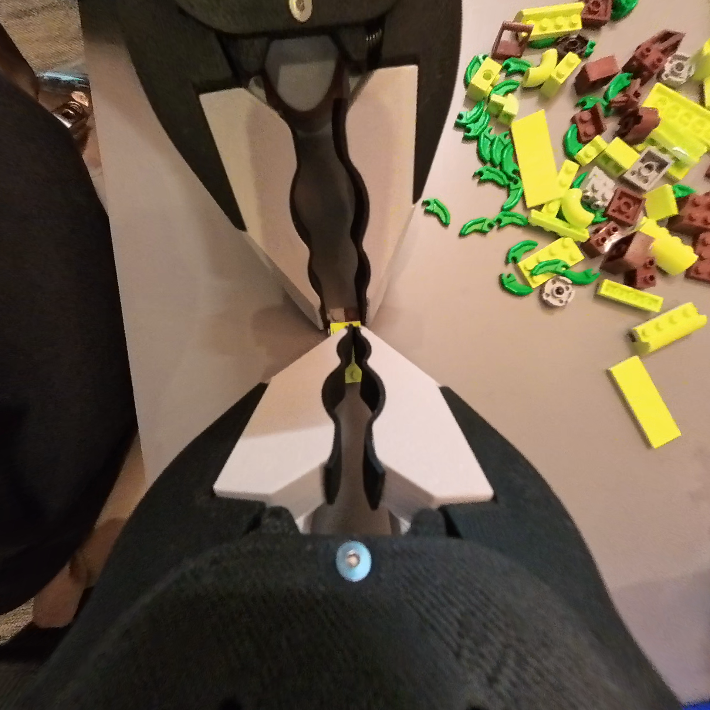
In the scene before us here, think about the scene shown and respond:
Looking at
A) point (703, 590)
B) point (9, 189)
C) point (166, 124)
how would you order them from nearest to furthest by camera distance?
1. point (166, 124)
2. point (9, 189)
3. point (703, 590)

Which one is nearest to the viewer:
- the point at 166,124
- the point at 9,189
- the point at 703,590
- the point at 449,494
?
the point at 449,494

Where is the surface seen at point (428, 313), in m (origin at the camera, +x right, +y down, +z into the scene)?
(0.041, -0.023, 0.167)

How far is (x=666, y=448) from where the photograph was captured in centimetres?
16.3

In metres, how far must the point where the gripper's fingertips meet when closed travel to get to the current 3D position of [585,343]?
0.129

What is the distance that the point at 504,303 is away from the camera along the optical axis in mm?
166

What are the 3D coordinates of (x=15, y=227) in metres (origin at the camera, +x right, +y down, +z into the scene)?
(-0.159, -0.060, 0.140)

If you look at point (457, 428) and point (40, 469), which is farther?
point (40, 469)

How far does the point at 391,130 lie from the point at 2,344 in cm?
18.9

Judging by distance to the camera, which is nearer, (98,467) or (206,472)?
(206,472)

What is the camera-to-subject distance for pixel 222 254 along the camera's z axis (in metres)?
0.168

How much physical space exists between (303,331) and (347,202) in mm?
77

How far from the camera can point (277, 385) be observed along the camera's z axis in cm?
9.4

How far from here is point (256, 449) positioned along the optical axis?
0.074 meters

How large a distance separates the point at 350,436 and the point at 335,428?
9.0 cm

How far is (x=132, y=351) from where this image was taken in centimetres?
16.8

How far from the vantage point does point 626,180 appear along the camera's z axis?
16.6cm

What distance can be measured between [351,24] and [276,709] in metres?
0.142

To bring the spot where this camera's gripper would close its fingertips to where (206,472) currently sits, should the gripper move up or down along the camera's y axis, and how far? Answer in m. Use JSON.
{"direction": "down", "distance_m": 0.041}

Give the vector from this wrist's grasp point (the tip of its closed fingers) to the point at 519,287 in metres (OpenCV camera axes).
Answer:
(0.090, -0.022, 0.010)

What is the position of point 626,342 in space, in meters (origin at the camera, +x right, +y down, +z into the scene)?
(0.150, -0.007, 0.164)

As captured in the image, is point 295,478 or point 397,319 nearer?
point 295,478

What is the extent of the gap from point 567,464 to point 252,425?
17.2cm

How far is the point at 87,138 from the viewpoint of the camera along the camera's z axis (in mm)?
202

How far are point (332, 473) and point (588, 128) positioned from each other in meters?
0.221

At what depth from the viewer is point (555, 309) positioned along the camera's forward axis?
0.543ft

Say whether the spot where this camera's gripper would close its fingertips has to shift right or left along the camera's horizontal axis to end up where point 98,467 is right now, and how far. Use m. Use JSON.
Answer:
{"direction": "left", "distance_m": 0.141}
